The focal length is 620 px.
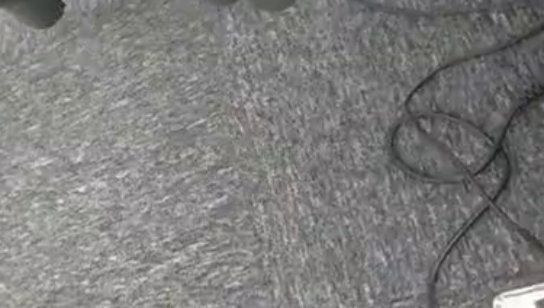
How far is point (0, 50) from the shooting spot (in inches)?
35.05

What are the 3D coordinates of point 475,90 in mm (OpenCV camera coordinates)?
(185, -58, 627)

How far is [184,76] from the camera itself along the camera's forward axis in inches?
29.73

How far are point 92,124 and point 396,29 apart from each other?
1.248ft

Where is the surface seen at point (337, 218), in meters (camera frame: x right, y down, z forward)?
(0.061, 0.064, 0.630)

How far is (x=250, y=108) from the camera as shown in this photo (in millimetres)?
709

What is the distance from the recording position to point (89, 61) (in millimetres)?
820

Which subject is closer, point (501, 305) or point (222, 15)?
point (501, 305)

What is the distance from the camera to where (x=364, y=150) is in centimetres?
64.5

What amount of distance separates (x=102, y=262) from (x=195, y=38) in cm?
29.4

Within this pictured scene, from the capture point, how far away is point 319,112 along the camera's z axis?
26.66 inches

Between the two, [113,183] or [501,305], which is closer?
[501,305]

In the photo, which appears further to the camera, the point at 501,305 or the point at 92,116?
the point at 92,116

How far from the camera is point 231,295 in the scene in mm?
639

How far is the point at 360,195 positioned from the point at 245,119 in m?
0.158

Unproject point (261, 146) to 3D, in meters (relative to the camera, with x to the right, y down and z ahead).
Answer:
(-0.014, -0.008, 0.686)

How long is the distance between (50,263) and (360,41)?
0.443 m

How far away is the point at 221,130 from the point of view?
71.1 centimetres

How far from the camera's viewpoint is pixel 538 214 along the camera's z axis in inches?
22.47

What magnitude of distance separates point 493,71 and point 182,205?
0.339m

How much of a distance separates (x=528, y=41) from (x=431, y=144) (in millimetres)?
126
